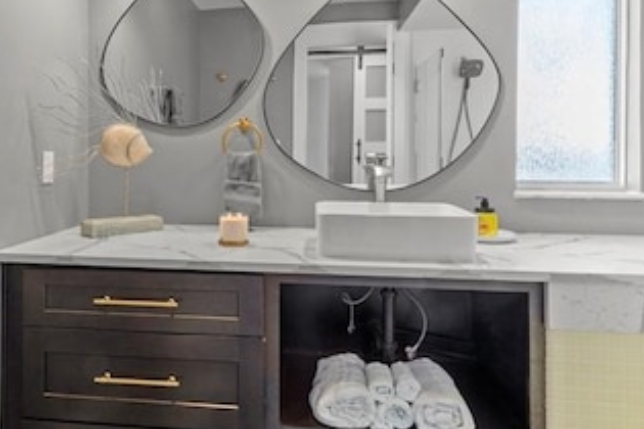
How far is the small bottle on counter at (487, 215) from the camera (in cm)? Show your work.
Edge pixels: (485, 197), (489, 239)
Real size ≈ 14.8 cm
Size in the image = √((489 - 485)² + (239 - 197)²) = 42 px
Focal length ≈ 580 px
Distance from the camera = focal length × real size / size in the image = 580 × 14.8 / 42 = 204.4 cm
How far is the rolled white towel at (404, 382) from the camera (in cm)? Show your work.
Edge pixels: (403, 361), (410, 404)
Real size ≈ 12.5 cm
Size in the image = √((410 - 403)² + (404 - 361)²) = 44 px
Distance from the camera = focal length × real size / size in the image = 580 × 12.5 / 44 = 164.8 cm
